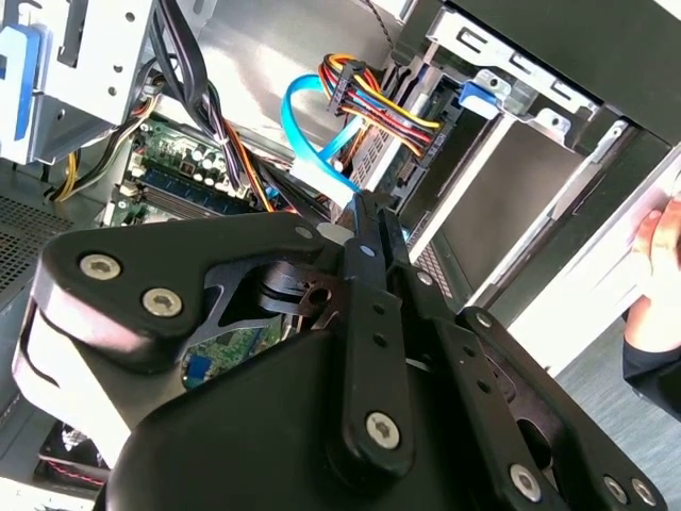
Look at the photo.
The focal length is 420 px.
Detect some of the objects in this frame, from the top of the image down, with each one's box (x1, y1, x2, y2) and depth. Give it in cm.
- black cable bundle: [150, 0, 244, 186]; 25.0 cm
- multicolored wire bundle: [318, 54, 441, 156]; 18.5 cm
- blue flat cable: [281, 75, 363, 193]; 16.9 cm
- multicolored wire bundle: [209, 82, 276, 212]; 28.3 cm
- multicolored wire bundle: [46, 96, 159, 202]; 32.3 cm
- green circuit board: [140, 118, 249, 198]; 33.3 cm
- black cable bundle: [258, 161, 330, 226]; 29.5 cm
- green circuit board: [109, 198, 178, 227]; 36.0 cm
- green circuit board: [182, 317, 282, 389]; 44.8 cm

